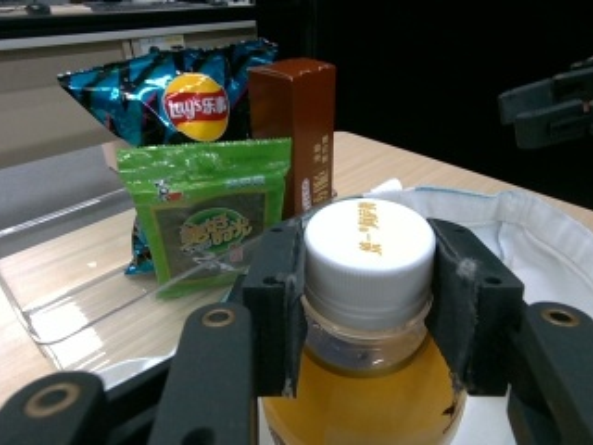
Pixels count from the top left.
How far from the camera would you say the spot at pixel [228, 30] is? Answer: 170.9 cm
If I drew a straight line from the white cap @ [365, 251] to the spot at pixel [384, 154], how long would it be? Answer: 60.2 cm
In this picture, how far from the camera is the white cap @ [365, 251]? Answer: 8.0 cm
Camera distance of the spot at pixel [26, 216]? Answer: 179.8 cm
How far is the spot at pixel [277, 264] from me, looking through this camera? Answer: 7.8 cm
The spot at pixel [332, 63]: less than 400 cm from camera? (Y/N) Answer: Y
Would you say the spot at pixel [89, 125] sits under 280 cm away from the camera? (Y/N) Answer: Y
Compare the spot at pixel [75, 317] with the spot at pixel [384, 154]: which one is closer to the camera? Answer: the spot at pixel [75, 317]
